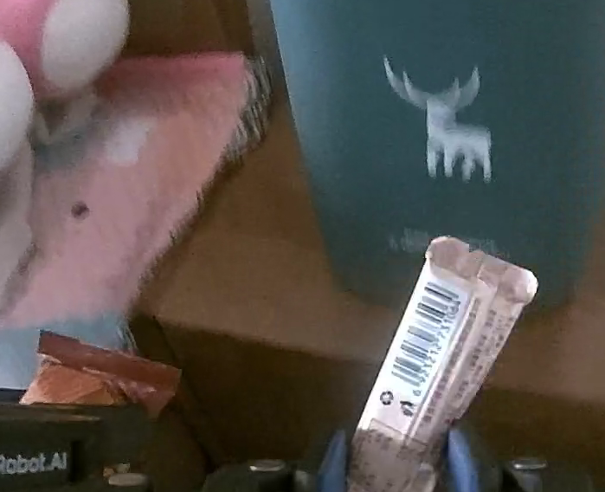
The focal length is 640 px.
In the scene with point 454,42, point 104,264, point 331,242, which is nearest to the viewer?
point 454,42

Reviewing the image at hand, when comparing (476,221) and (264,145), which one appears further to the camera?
(264,145)

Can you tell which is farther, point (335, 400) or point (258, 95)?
point (258, 95)

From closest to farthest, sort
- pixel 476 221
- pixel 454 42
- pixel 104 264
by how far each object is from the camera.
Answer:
pixel 454 42 < pixel 476 221 < pixel 104 264

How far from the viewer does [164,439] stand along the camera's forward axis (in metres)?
0.626

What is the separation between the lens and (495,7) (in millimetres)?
249

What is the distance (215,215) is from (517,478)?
47.0 cm

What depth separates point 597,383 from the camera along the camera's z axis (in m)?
0.382

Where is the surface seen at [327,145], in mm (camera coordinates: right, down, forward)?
(14, -56, 354)

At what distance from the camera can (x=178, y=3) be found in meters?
0.595

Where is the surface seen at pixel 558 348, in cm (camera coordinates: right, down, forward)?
(17.5, 7.0, 40.4)

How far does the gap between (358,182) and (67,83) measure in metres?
0.326

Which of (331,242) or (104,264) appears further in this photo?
(104,264)

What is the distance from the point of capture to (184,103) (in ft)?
2.034

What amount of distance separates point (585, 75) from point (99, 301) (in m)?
0.395

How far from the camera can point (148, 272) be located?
518mm

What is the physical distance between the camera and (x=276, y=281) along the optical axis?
484mm

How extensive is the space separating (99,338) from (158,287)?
6.4 cm

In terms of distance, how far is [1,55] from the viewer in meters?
0.436

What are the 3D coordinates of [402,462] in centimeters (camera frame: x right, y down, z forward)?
(2.0, 4.5, 12.3)

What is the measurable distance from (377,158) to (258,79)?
1.004ft

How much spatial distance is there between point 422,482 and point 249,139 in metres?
0.504

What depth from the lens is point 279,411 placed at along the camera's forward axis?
0.537 metres
